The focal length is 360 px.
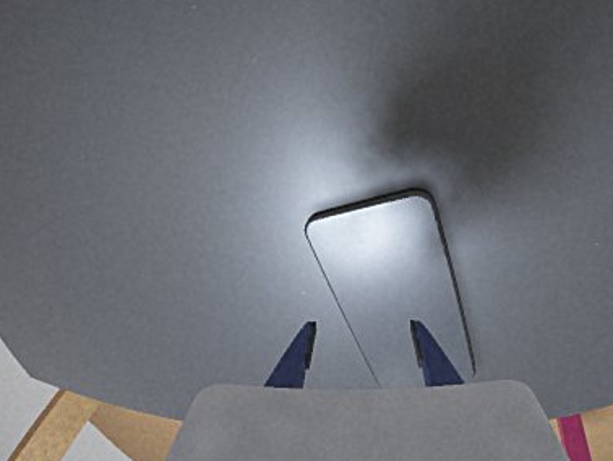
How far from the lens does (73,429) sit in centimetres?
151.2

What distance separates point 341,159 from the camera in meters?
0.173

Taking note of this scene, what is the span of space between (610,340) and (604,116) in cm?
15.6

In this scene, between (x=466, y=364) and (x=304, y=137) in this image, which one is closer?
(x=304, y=137)

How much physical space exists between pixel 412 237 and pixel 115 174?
0.195 m

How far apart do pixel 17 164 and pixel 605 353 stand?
0.508 m

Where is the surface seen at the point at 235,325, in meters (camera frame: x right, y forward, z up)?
(-0.053, 0.257, -0.069)

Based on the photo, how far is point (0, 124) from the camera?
0.246m

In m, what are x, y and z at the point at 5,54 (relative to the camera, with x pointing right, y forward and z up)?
(-0.264, 0.208, 0.142)

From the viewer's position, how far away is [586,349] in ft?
0.600

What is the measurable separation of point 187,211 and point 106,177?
0.238 feet

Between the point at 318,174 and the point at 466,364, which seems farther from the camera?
the point at 466,364

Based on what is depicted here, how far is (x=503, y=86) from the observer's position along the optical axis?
0.434ft

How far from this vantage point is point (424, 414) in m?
0.069

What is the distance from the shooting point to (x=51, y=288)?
33.8 cm

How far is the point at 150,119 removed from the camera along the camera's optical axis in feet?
0.637
